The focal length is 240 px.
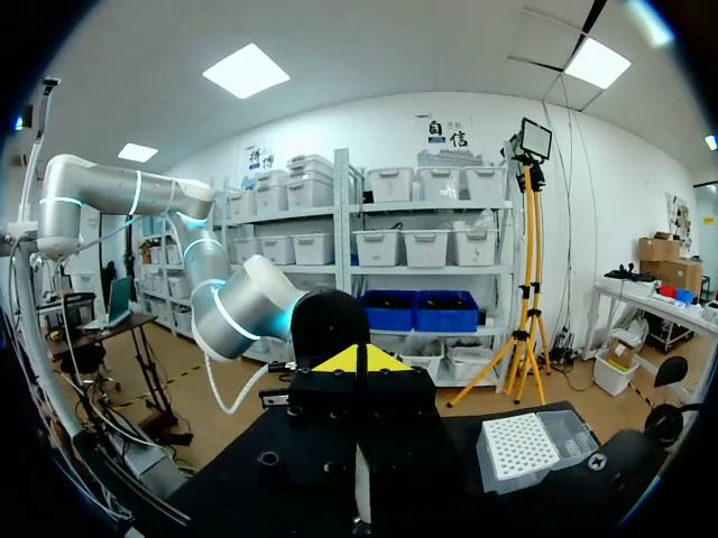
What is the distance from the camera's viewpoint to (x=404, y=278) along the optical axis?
6.707 feet

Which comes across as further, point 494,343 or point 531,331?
point 494,343

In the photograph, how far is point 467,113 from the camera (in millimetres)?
1777

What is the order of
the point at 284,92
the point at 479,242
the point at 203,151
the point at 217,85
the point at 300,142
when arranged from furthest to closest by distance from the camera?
the point at 203,151, the point at 300,142, the point at 284,92, the point at 217,85, the point at 479,242

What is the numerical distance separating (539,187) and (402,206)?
3.389 feet

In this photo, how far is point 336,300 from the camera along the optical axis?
0.628 feet

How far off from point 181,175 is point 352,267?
3462 mm

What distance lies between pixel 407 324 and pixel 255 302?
1314mm

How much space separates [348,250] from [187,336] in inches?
101.12

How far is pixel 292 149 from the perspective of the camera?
7.370 feet

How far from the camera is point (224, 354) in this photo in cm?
28.2

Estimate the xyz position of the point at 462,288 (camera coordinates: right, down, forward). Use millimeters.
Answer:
(853, 230, 1917)

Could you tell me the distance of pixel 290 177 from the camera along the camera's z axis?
170.4 centimetres

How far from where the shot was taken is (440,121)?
6.079 feet

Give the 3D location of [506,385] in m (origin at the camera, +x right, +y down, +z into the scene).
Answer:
(1.102, 0.953, 1.405)

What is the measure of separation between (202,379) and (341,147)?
8.298ft

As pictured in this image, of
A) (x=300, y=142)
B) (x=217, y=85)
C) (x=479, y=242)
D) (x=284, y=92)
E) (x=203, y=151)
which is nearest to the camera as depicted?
(x=479, y=242)

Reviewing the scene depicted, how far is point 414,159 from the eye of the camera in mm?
1945

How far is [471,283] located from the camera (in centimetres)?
188.9

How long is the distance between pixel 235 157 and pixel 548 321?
12.989 feet

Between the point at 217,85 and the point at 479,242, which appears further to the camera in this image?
the point at 217,85

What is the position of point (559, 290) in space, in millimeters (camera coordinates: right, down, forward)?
(1849, 273, 1666)

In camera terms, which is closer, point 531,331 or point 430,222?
point 531,331
